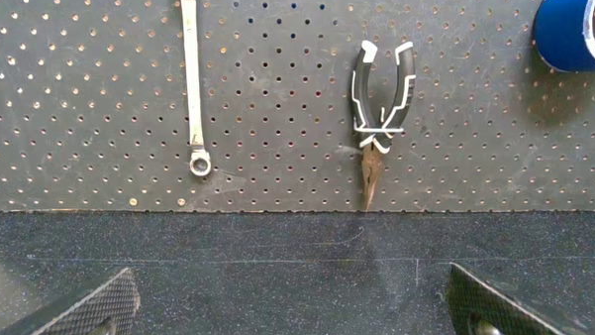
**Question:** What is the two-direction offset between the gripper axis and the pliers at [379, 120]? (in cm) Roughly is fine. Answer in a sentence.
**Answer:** The sideways and vertical offset from the gripper's axis to the pliers at [379, 120] is 8 cm right and 3 cm down.

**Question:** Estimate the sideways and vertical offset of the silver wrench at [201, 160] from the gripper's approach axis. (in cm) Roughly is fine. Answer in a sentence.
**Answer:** The sideways and vertical offset from the gripper's axis to the silver wrench at [201, 160] is 10 cm left and 7 cm down.

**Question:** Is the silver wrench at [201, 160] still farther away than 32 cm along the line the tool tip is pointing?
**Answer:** No.

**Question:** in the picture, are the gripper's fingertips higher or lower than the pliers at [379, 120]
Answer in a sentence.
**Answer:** In the picture, the gripper's fingertips appear lower than the pliers at [379, 120].

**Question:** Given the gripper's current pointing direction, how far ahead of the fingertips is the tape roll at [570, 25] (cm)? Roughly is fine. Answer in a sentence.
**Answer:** Only counting the approach direction, the tape roll at [570, 25] is forward of the fingertip plane by 23 cm.

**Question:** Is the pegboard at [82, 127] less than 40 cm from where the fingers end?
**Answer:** Yes.

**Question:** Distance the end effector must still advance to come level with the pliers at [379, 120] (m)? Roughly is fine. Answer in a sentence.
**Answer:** The along-axis distance from the fingertips to the pliers at [379, 120] works out to 0.25 m.

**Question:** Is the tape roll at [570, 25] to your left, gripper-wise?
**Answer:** No.

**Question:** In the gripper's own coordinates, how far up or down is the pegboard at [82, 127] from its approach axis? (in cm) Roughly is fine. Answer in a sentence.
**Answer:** The TCP, moving up or down in the end effector's frame to center on the pegboard at [82, 127], needs to go 3 cm down.

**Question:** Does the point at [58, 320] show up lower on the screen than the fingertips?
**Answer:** Yes.

